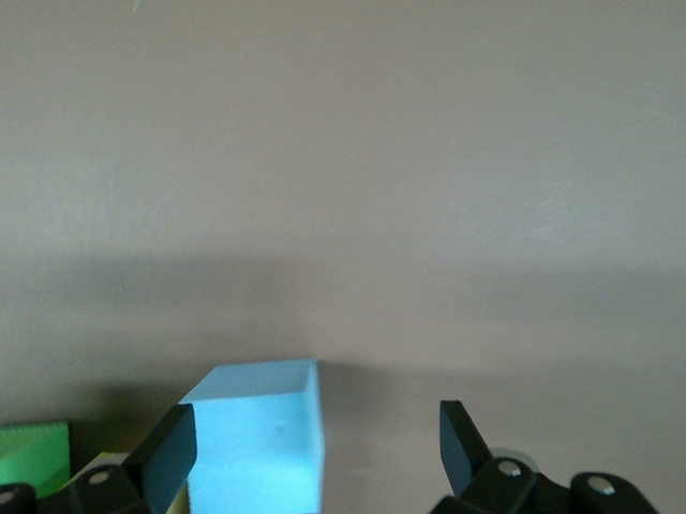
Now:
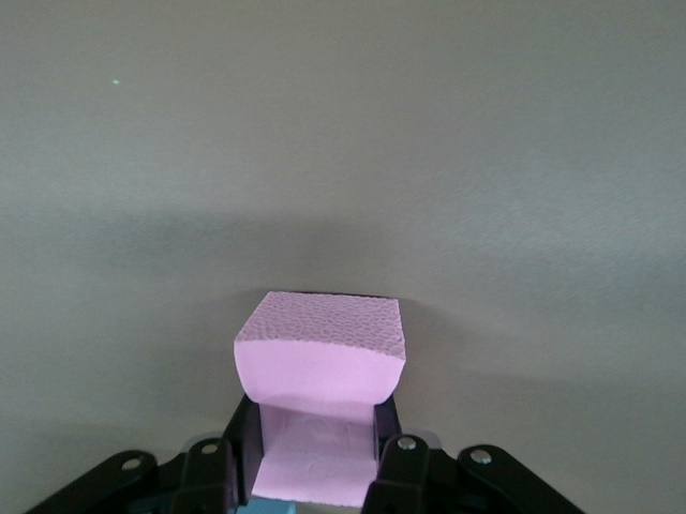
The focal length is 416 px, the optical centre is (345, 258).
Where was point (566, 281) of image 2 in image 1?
[527, 149]
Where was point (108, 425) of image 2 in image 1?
[144, 309]
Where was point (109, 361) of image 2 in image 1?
[143, 250]
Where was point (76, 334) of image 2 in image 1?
[110, 229]
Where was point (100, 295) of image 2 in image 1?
[131, 191]
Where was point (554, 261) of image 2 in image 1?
[516, 134]
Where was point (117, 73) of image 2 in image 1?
out of view
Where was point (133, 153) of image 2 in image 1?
[157, 64]
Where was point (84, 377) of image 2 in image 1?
[119, 267]
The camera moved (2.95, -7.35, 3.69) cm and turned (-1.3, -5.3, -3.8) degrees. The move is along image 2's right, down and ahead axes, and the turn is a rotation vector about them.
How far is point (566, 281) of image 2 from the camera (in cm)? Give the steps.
In image 1: (527, 149)
Lens distortion: small
With the camera's turn undone = (527, 149) rotated by (1.3, 5.3, 3.8) degrees = (584, 148)
Shift in y = 148 - 281 = -133 px
Pixels from centre = 148 - 258 = -110 px
Depth = (focal length × move down - pixels from centre × move ahead) / shift = (416 × (-7.35) - (-110) × 3.69) / (-133) = (-3057.6 - (-405.9)) / (-133) = -2651.7 / (-133) = 19.9 cm
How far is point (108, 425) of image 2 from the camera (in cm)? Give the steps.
In image 1: (144, 309)
Lens distortion: small
With the camera's turn undone = (144, 309) rotated by (1.3, 5.3, 3.8) degrees = (187, 286)
Shift in y = 286 - 425 = -139 px
Pixels from centre = 286 - 258 = 28 px
Depth = (focal length × move down - pixels from centre × move ahead) / shift = (416 × (-7.35) - 28 × 3.69) / (-139) = (-3057.6 - 103.32) / (-139) = -3160.92 / (-139) = 22.7 cm
